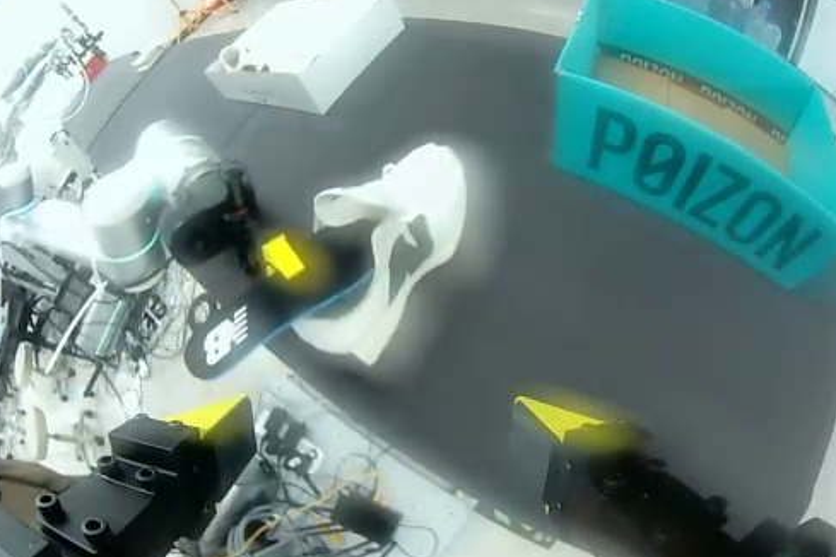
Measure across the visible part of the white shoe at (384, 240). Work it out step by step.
Physical size ≈ 22.2 cm
Edge pixels: (363, 360), (398, 165)
Apparent size = sqrt((398 - 363)^2 + (360 - 165)^2) = 198 px
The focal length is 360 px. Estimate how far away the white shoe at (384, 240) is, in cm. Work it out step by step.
Distance = focal length * physical size / apparent size = 360 * 22.2 / 198 = 40.4 cm
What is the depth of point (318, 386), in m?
0.422
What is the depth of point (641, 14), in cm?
33.1
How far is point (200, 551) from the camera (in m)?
0.781
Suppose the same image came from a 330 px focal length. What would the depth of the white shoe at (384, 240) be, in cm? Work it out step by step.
Distance = focal length * physical size / apparent size = 330 * 22.2 / 198 = 37.0 cm
